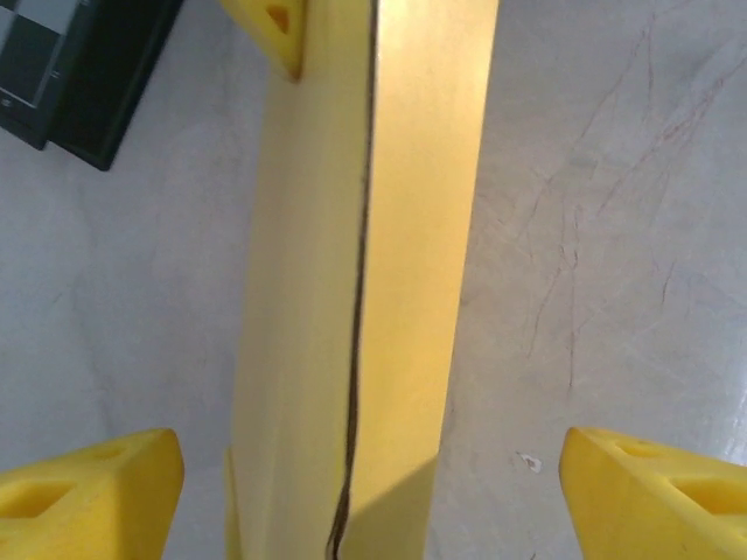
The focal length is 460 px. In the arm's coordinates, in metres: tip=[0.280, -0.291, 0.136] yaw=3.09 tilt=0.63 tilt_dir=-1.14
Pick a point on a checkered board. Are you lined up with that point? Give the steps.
Checkered board: pixel (40, 29)
Going straight down, the gripper lands at: (454, 385)
Offset right in the image: about -0.205 m
Offset up in the image: about 0.184 m
Image right, in the arm's axes = (cos(yaw), sin(yaw)) = (cos(3.09), sin(3.09)) = (-0.999, 0.052)
Image up, in the arm's axes = (-sin(yaw), cos(yaw)) = (-0.052, -0.999)
Move = offset right * image right + offset up * image up = -0.205 * (-0.999, 0.052) + 0.184 * (-0.052, -0.999) = (0.195, -0.194) m
New position = tip + move = (0.280, -0.291) + (0.195, -0.194) = (0.475, -0.485) m
Distance to move = sqrt(0.195^2 + (-0.194)^2) = 0.275 m
Lined up (within 0.02 m)? 0.275 >= 0.02, so no
